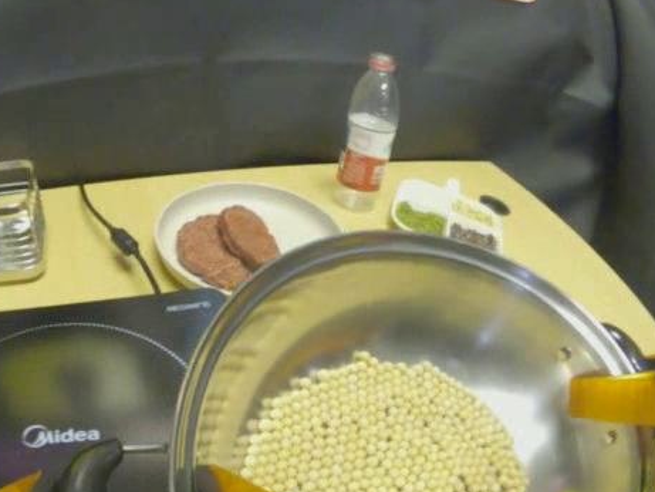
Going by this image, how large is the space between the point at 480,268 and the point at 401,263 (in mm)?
61

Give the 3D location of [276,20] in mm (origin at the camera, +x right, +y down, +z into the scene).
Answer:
(-37, -363, 588)

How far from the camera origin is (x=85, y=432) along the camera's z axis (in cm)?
24.7

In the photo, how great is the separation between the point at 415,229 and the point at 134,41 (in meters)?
0.464

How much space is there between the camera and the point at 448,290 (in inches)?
11.84

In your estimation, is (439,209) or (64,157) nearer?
(64,157)

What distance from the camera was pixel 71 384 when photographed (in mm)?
273

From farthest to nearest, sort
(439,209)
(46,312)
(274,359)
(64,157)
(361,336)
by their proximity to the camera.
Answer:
(439,209), (64,157), (46,312), (361,336), (274,359)

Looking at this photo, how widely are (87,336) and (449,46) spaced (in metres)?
0.790

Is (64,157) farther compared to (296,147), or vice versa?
(296,147)

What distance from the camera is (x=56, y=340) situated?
300mm

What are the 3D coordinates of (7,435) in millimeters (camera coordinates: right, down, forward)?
(-200, 148, 221)

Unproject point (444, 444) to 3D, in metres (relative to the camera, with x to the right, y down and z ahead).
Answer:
(0.083, 0.127, 0.250)

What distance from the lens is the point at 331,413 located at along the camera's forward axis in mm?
246

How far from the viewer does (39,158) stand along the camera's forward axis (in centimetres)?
52.3

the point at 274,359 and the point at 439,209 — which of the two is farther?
the point at 439,209

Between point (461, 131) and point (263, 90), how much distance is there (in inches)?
17.15

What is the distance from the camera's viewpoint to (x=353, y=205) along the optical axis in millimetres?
654

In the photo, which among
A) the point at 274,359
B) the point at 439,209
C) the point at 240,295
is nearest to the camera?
the point at 240,295

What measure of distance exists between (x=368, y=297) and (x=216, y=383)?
12.6 centimetres

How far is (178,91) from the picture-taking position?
22.71 inches

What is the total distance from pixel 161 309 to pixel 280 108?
17.16 inches

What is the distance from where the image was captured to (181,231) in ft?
1.660
